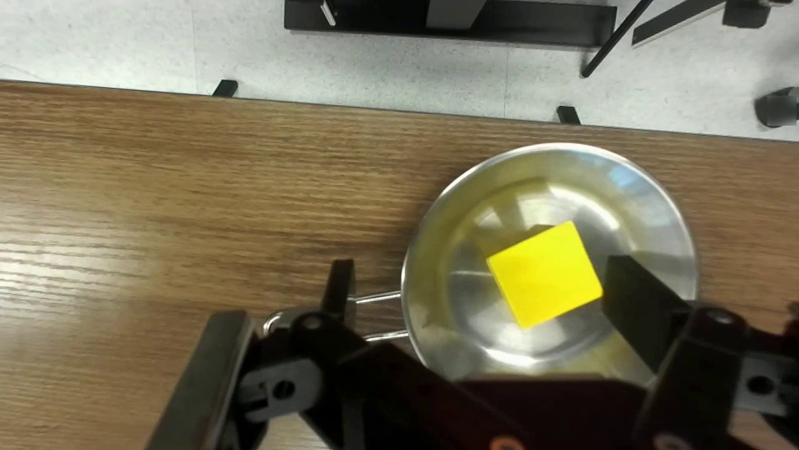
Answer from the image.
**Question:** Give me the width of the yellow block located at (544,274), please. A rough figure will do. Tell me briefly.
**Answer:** Just about 0.04 m.

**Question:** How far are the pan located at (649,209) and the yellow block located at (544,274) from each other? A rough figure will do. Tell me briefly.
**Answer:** They're about 0.06 m apart.

